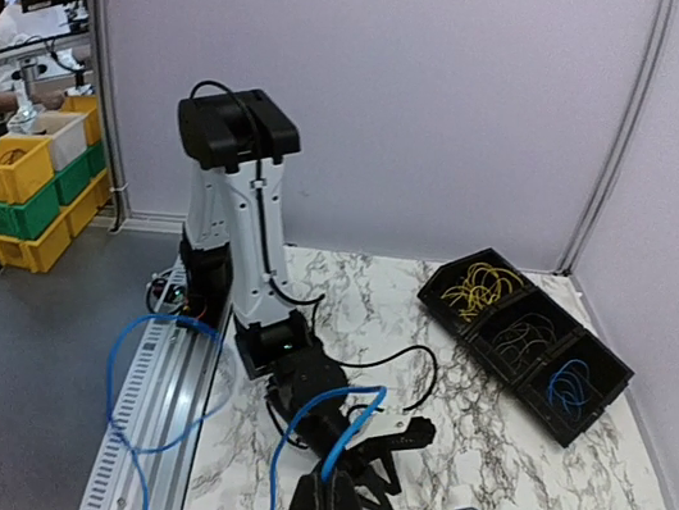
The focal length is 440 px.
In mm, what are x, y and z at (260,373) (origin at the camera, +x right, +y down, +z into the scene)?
(-86, 130, 471)

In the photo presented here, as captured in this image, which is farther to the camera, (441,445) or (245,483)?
(441,445)

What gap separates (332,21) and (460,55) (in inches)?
9.11

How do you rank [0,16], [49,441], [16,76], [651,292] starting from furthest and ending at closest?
1. [0,16]
2. [16,76]
3. [651,292]
4. [49,441]

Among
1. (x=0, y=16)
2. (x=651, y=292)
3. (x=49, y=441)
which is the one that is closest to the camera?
(x=49, y=441)

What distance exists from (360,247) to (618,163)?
0.599 m

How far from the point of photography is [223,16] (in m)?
0.667

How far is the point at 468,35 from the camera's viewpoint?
2.260 feet

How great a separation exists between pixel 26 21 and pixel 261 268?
1.377 m

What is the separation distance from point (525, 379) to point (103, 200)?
92.4cm

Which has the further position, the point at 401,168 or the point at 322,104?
the point at 401,168

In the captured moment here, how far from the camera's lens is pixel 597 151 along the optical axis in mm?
814

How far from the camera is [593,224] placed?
887mm

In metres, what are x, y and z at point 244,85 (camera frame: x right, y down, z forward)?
(-0.170, -0.307, 0.746)

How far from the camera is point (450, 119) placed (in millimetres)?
788

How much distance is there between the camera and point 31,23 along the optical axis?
3.481 ft

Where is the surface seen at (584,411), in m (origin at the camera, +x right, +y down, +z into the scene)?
(0.405, 0.253, 0.618)

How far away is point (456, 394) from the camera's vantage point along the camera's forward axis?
636 millimetres

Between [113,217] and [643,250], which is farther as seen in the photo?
[113,217]

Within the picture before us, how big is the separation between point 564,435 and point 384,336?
32.7 cm

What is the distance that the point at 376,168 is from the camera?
850 mm

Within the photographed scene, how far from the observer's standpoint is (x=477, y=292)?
0.764 metres

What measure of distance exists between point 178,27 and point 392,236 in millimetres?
598
